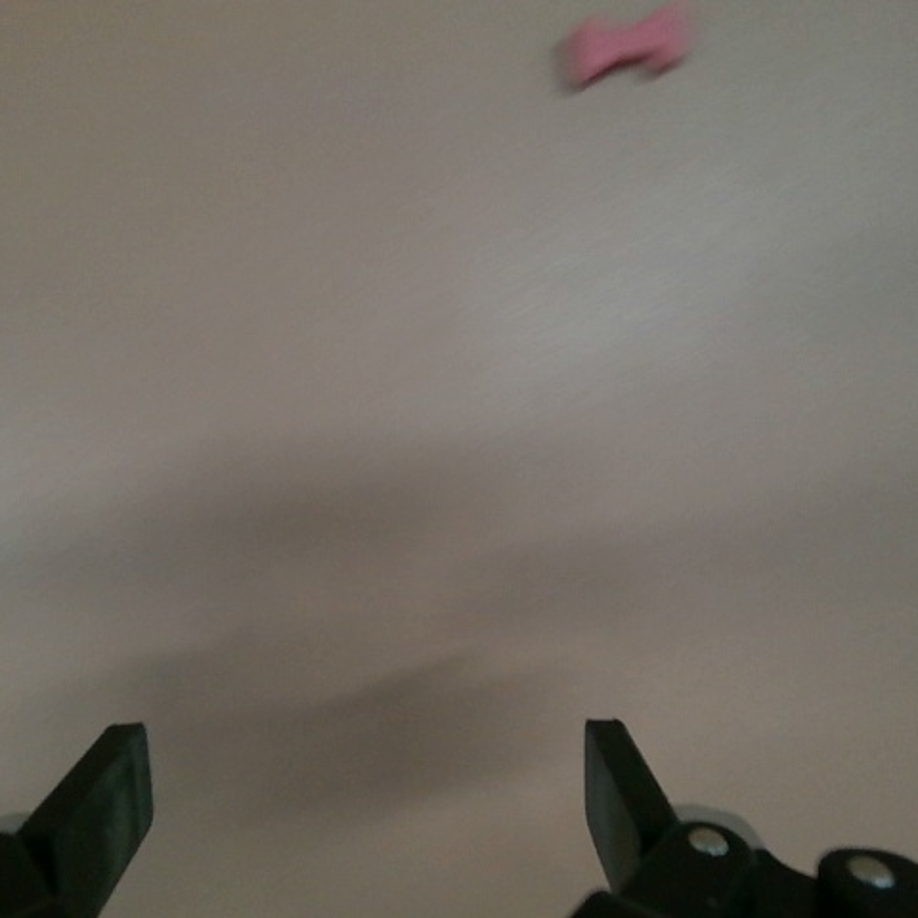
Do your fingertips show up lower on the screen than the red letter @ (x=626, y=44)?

Yes.

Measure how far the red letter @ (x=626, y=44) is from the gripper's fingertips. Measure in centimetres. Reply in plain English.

Close to 21.1 cm.

